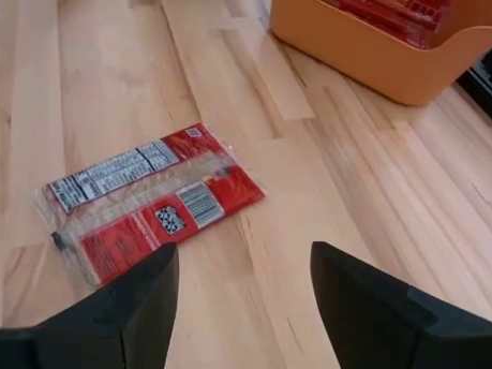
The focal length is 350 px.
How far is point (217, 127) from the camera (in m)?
0.37
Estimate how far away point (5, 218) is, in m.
0.28
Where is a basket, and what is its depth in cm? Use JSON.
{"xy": [407, 73], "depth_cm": 40.0}
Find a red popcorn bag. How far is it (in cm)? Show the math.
Location: (138, 202)
Endpoints: (56, 245), (228, 151)
Apparent size = √((228 − 56)² + (245 − 151)²) = 196 px
Real size ≈ 17.5 cm
Depth = focal length × real size ÷ apparent size = 350 × 17.5 ÷ 196 = 31.2 cm
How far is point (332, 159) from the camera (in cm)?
37.1
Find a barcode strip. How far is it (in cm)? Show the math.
Location: (195, 196)
Endpoints: (190, 186), (212, 221)
Apparent size = √((212 − 190)² + (221 − 186)²) = 41 px
Real size ≈ 3.8 cm
Depth = focal length × real size ÷ apparent size = 350 × 3.8 ÷ 41 = 32.4 cm
